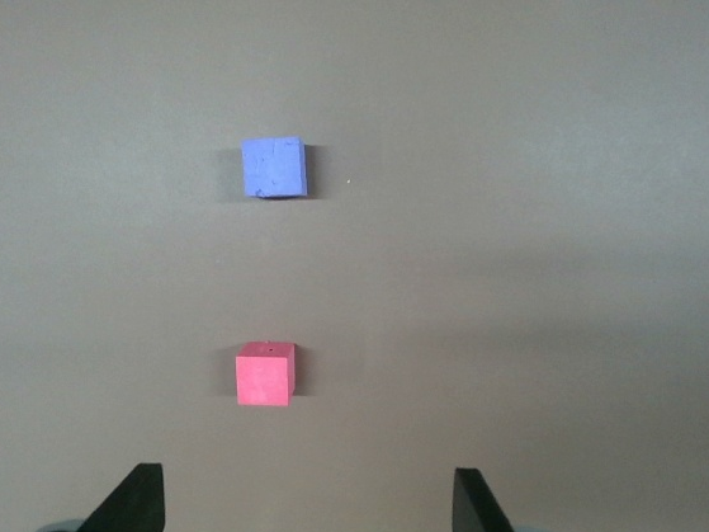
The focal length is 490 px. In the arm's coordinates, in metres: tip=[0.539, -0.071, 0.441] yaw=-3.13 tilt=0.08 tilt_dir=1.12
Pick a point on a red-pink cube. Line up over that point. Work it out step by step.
Red-pink cube: at (264, 365)
Where the gripper would land: (344, 303)
Offset right in the picture ~ -0.092 m
Offset up in the picture ~ -0.062 m
Picture right, in the arm's axes = (cos(yaw), sin(yaw)) = (cos(-3.13), sin(-3.13)) = (-1.000, -0.012)
Picture up, in the arm's axes = (-sin(yaw), cos(yaw)) = (0.012, -1.000)
Move = offset right * picture right + offset up * picture up = -0.092 * (-1.000, -0.012) + (-0.062) * (0.012, -1.000) = (0.091, 0.063) m
New position = tip + move = (0.539, -0.071) + (0.091, 0.063) = (0.630, -0.008) m
Length of the move = sqrt(0.091**2 + 0.063**2) = 0.111 m
Lined up before the move (within 0.02 m)? 0.111 >= 0.02, so no
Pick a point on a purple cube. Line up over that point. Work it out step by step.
Purple cube: at (273, 159)
Where the gripper would land: (344, 303)
Offset right in the picture ~ -0.071 m
Offset up in the picture ~ 0.164 m
Picture right, in the arm's axes = (cos(yaw), sin(yaw)) = (cos(-3.13), sin(-3.13)) = (-1.000, -0.012)
Picture up, in the arm's axes = (-sin(yaw), cos(yaw)) = (0.012, -1.000)
Move = offset right * picture right + offset up * picture up = -0.071 * (-1.000, -0.012) + 0.164 * (0.012, -1.000) = (0.073, -0.163) m
New position = tip + move = (0.539, -0.071) + (0.073, -0.163) = (0.612, -0.234) m
Length of the move = sqrt(0.073**2 + (-0.163)**2) = 0.179 m
Lined up before the move (within 0.02 m)? 0.179 >= 0.02, so no
